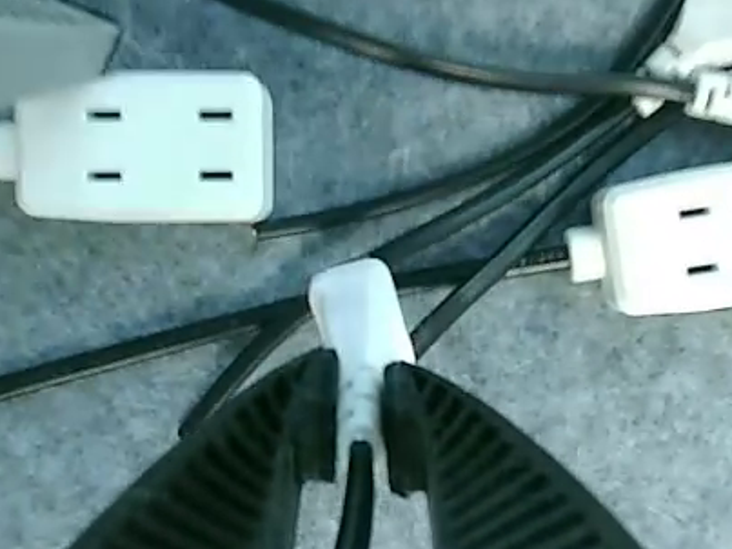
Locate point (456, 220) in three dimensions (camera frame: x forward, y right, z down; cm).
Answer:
(18.6, 2.1, -1.2)

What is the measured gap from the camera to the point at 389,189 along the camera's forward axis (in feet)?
0.62

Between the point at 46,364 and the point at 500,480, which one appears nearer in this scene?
the point at 500,480

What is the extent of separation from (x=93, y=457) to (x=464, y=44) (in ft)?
0.41

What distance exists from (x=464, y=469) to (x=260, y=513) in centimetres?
2.6

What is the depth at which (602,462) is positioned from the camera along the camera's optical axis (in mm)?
192

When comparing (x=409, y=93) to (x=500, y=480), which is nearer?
(x=500, y=480)

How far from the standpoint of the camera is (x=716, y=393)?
0.19m

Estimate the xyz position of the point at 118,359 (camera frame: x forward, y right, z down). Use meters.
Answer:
(0.187, -0.054, 0.018)

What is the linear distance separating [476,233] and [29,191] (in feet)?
0.32

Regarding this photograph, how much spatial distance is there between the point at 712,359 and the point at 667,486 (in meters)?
0.03

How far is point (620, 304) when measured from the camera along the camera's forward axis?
0.18m

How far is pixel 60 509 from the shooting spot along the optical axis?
7.51 inches

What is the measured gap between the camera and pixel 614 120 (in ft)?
0.60

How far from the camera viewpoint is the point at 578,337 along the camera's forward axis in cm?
19.1

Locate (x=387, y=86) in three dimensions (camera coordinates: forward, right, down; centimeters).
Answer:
(18.9, 0.5, -4.4)

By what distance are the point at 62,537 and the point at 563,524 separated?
0.14m

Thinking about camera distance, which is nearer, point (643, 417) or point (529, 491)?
point (529, 491)

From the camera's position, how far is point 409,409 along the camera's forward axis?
0.390ft

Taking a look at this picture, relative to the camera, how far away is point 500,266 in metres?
0.18

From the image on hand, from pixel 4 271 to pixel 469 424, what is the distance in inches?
4.83
